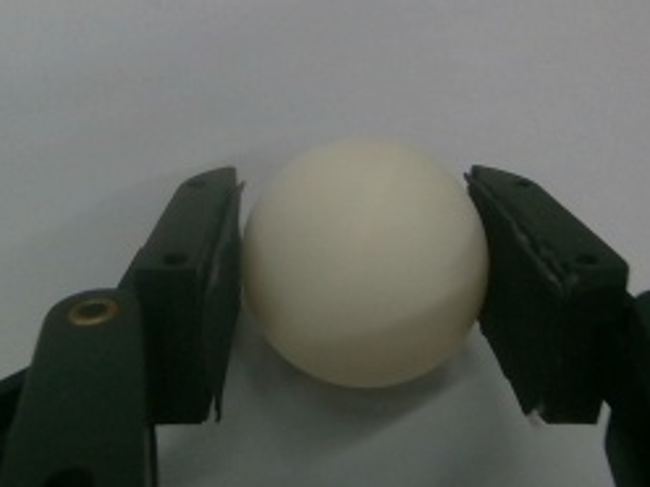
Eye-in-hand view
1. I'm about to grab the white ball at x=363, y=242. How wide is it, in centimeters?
around 3.4 centimeters
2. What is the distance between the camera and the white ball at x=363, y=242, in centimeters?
around 7.5 centimeters
